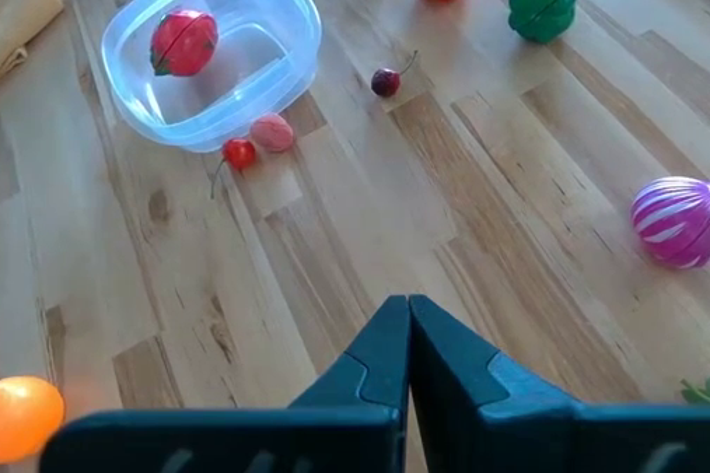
> If a cloth is pulled across the picture starting from the right edge, which gets covered first: the red round fruit at (184, 38) or the small red fruit at (385, 79)?
the small red fruit
> Sliding the camera sideways to get the red round fruit at (184, 38) out of the shot quickest, which way should it move, left or right?
right
